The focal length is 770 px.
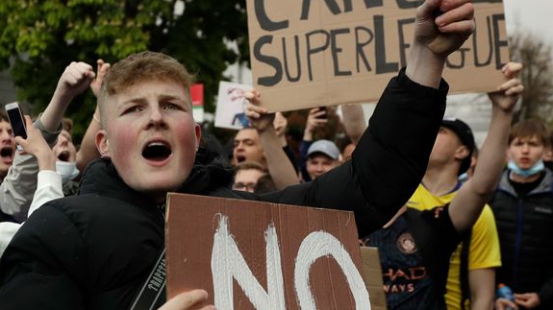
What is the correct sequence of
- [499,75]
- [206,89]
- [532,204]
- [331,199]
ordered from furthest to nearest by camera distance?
[206,89] → [532,204] → [499,75] → [331,199]

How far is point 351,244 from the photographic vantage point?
1.99 meters

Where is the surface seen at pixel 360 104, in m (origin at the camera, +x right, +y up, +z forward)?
(0.41, 0.25, 3.81)

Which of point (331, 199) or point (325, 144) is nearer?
point (331, 199)

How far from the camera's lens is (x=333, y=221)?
1.94 meters

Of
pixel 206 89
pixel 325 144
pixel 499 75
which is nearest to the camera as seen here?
pixel 499 75

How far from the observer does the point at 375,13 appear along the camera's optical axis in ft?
12.4

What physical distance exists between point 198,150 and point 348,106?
75.3 inches

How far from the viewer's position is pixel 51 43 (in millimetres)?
16303

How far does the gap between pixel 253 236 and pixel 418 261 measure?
75.7 inches

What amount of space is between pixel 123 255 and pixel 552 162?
6468 millimetres

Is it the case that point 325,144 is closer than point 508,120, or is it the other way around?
point 508,120

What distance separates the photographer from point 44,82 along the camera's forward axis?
16.8 meters

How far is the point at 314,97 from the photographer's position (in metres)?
3.78

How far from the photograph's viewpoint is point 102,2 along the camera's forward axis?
51.7 feet

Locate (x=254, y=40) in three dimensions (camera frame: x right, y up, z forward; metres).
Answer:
(-0.11, 0.59, 3.92)

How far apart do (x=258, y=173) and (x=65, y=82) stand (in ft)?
7.70

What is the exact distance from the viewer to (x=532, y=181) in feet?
16.7

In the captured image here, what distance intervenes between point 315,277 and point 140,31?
14.6 metres

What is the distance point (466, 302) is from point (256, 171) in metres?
1.81

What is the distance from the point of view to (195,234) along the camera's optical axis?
154 centimetres

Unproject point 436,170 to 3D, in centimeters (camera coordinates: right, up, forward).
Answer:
(85, -8, 413)

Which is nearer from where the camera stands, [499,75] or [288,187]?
[288,187]
